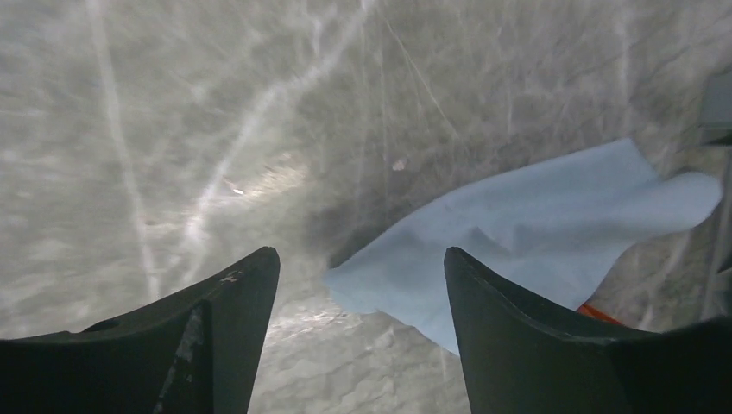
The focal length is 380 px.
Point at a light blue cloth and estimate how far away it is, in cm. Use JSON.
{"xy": [547, 220], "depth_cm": 16.0}
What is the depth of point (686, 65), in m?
0.15
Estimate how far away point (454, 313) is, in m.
0.13
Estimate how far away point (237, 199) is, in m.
0.17
